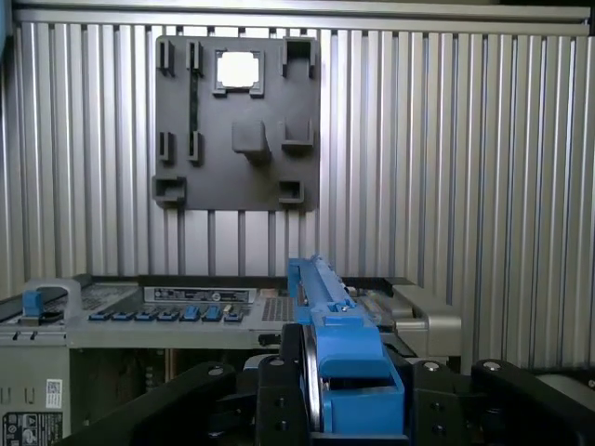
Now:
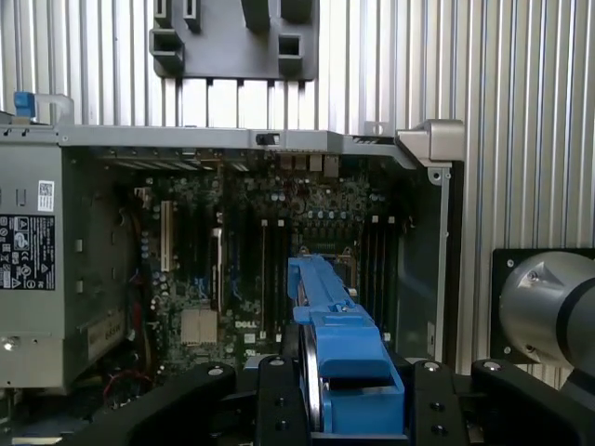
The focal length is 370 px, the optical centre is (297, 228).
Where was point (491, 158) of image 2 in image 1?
[490, 282]
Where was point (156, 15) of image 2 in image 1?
[159, 156]
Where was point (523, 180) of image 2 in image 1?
[522, 302]
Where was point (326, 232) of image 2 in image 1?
hidden
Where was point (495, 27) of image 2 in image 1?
[494, 153]
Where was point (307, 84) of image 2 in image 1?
[307, 213]
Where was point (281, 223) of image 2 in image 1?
hidden
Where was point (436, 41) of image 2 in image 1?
[436, 167]
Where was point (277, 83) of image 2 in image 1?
[278, 212]
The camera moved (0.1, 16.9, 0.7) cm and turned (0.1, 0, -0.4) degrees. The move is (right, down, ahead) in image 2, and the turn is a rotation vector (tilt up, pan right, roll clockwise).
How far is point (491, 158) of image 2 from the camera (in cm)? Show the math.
In image 1: (490, 282)
Lens distortion: small
Corrected for the turn = (490, 282) rotated by (-0.1, 0, 0.4) degrees = (490, 284)
Shift in y = 284 - 158 = 126 px
Pixels from centre = 284 - 228 = 56 px
Depth = (focal length * move down - pixels from centre * move ahead) / shift = (370 * 16.9 - 56 * 0.7) / 126 = (6253 - 39.2) / 126 = 6213.8 / 126 = 49.3 cm
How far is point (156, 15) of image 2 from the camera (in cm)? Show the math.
In image 1: (159, 156)
Lens distortion: small
Corrected for the turn = (159, 156) rotated by (-0.1, 0, 0.4) degrees = (160, 156)
Shift in y = 156 - 15 = 141 px
Pixels from centre = 156 - 228 = -72 px
Depth = (focal length * move down - pixels from centre * move ahead) / shift = (370 * 16.9 - (-72) * 0.7) / 141 = (6253 - (-50.4)) / 141 = 6303.4 / 141 = 44.7 cm
